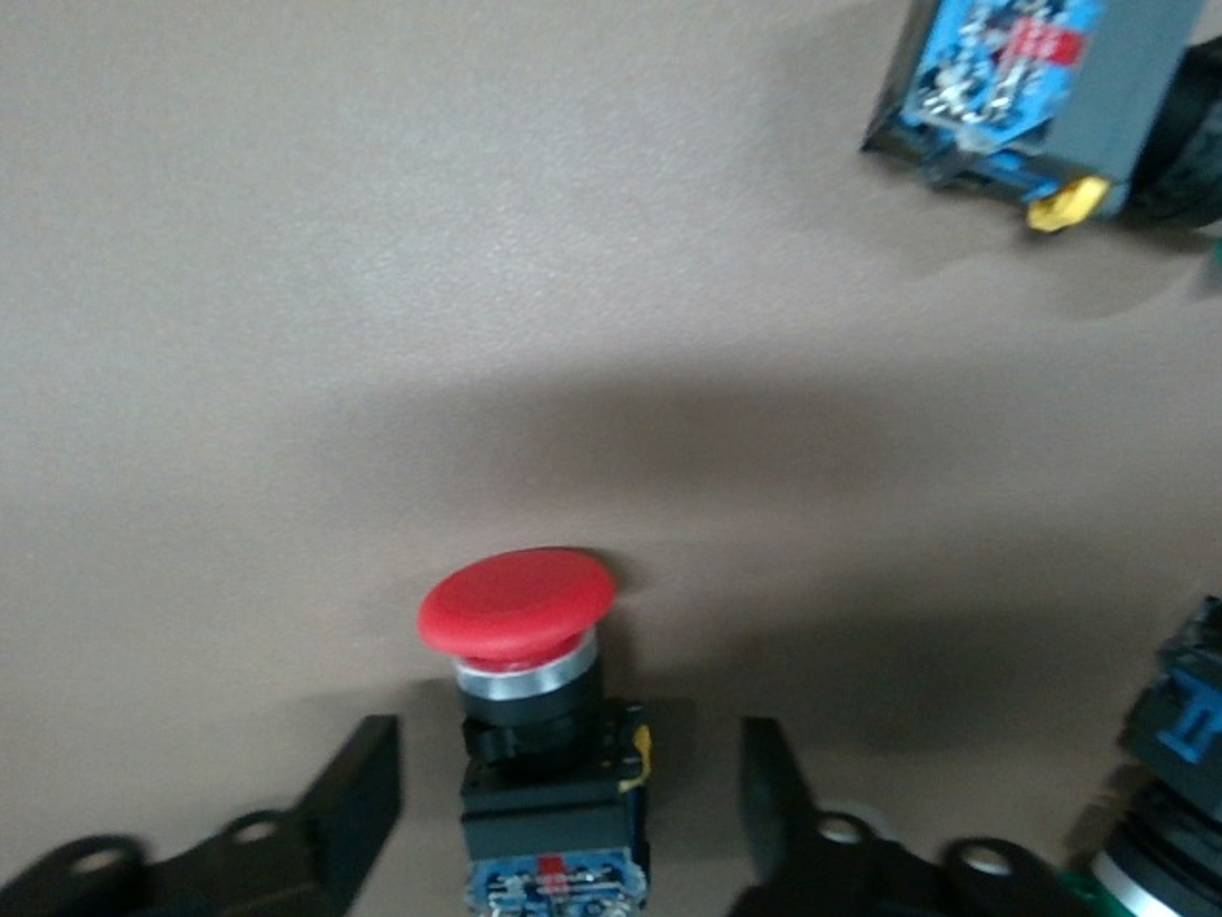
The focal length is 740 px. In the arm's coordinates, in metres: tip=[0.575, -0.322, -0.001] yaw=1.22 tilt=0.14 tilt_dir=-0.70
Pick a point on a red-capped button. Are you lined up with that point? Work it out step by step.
Red-capped button: pixel (516, 606)
Where the gripper would land: (570, 746)
Gap right in the image ≈ -0.007 m
Gap up in the image ≈ 0.040 m
Image right, in the arm's axes = (cos(yaw), sin(yaw)) = (cos(1.22), sin(1.22)) = (0.344, 0.939)
Image up, in the arm's axes = (-sin(yaw), cos(yaw)) = (-0.939, 0.344)
Move = gap right × image right + gap up × image up = -0.007 × (0.344, 0.939) + 0.040 × (-0.939, 0.344) = (-0.040, 0.007) m
New position = tip + move = (0.575, -0.322) + (-0.040, 0.007) = (0.535, -0.315) m
Distance to move = √((-0.040)² + 0.007²) = 0.041 m
Lined up (within 0.02 m)? 0.041 ≥ 0.02, so no
